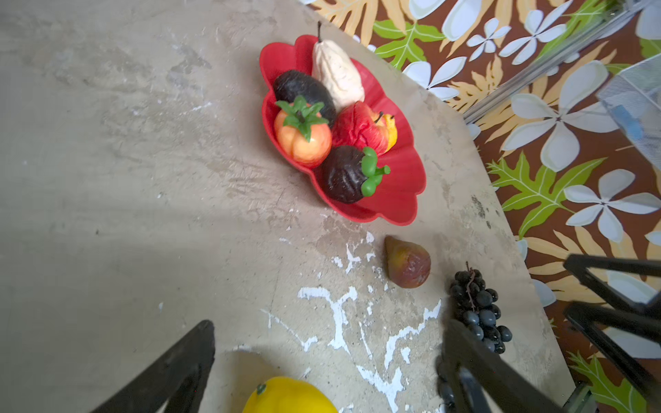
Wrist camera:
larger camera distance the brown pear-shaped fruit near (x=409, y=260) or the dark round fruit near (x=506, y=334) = the dark round fruit
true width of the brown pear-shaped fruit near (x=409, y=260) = 5.0 centimeters
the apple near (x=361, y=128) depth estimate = 26.6 centimeters
